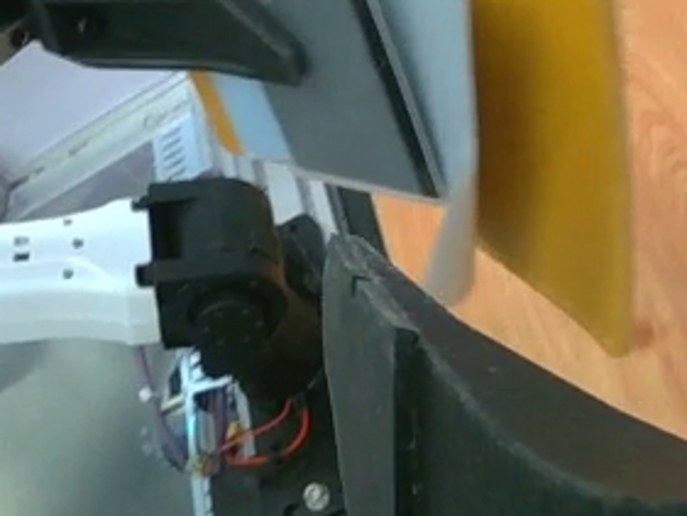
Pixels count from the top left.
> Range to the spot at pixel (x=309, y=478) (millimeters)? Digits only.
597
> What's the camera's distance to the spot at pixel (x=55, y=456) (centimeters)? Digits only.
70.6
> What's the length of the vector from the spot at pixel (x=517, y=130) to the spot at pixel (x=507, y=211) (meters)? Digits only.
0.025
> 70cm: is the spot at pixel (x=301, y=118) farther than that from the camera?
Nope
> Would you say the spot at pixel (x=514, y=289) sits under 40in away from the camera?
Yep
